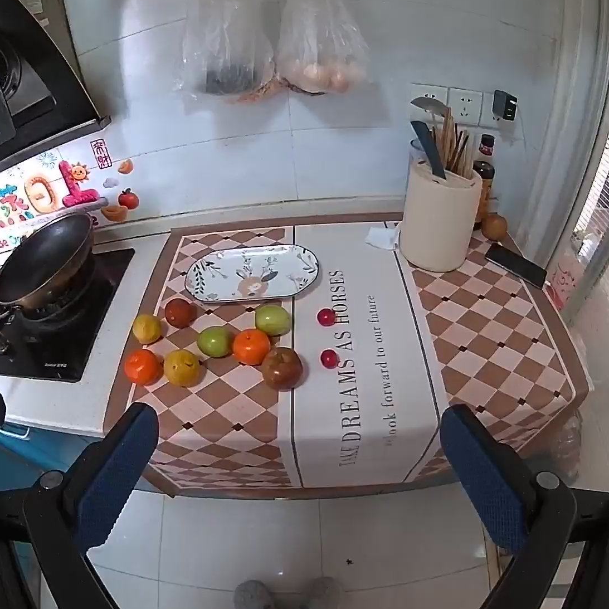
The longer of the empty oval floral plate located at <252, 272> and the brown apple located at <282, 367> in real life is the empty oval floral plate.
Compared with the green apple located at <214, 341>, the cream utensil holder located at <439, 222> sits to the right in the photo.
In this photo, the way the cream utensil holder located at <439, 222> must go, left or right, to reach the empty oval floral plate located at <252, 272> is left.
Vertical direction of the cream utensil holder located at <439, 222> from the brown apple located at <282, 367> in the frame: up
